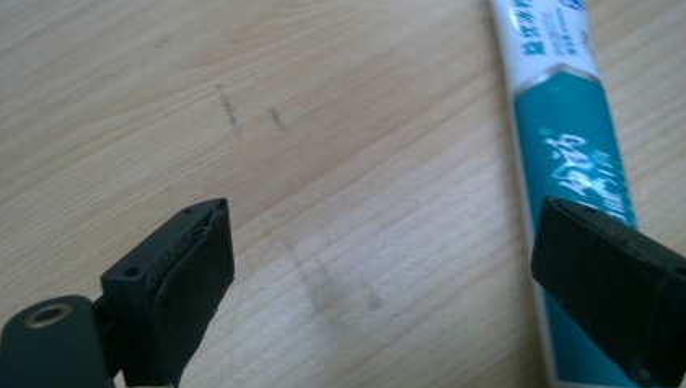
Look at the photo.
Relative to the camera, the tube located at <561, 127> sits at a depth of 126 mm.
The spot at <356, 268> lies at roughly 142 mm from the camera.
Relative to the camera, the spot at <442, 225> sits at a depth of 142 mm.
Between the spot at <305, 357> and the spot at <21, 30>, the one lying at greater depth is the spot at <21, 30>.
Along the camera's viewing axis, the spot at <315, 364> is 133 mm out.
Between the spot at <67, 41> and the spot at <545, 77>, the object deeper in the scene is the spot at <67, 41>.
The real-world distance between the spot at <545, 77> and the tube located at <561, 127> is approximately 24 mm.
